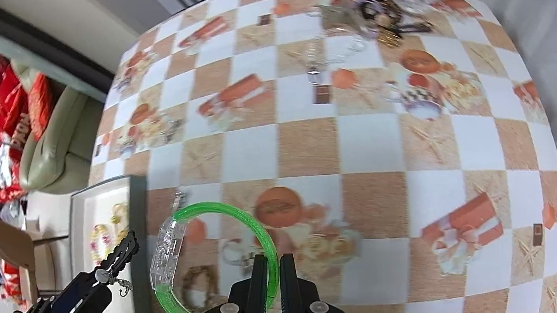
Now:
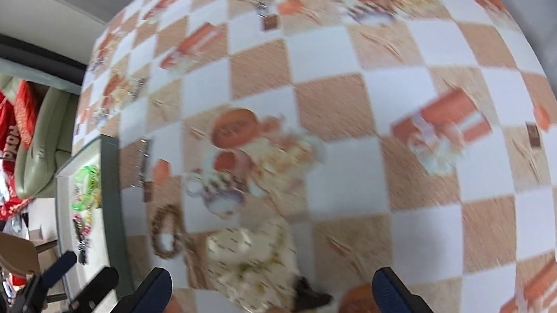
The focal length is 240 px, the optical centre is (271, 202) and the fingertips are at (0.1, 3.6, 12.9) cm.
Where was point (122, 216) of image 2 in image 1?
[147, 262]
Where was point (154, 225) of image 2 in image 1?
[185, 281]
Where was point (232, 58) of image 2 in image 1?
[280, 127]
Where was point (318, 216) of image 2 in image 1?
[347, 301]
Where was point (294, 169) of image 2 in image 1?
[332, 258]
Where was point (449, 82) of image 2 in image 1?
[477, 188]
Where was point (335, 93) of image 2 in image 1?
[378, 190]
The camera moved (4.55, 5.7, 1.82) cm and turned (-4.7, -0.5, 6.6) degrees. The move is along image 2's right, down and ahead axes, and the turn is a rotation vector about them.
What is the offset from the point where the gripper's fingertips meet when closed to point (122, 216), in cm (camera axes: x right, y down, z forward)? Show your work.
Same point in image 1: (147, 262)
Lens distortion: too large to triangulate
Depth by eye ≈ 28.5 cm
Right of the camera ≈ -20.6 cm
Down from the camera ≈ 2.0 cm
From the fingertips = (right, down, depth) - fingertips = (-20.6, 2.0, 28.5) - (0.1, 3.6, 12.9) = (-20.7, -1.6, 15.6) cm
If I closed now, would that point be between the fingertips? no
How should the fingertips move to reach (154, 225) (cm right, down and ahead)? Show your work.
Same point in image 1: (185, 281)
Lens distortion: too large to triangulate
Depth by eye ≈ 26.3 cm
Right of the camera ≈ -14.1 cm
Down from the camera ≈ 2.8 cm
From the fingertips = (right, down, depth) - fingertips = (-14.1, 2.8, 26.3) - (0.1, 3.6, 12.9) = (-14.2, -0.8, 13.4) cm
If I closed now, would that point be between the fingertips? no
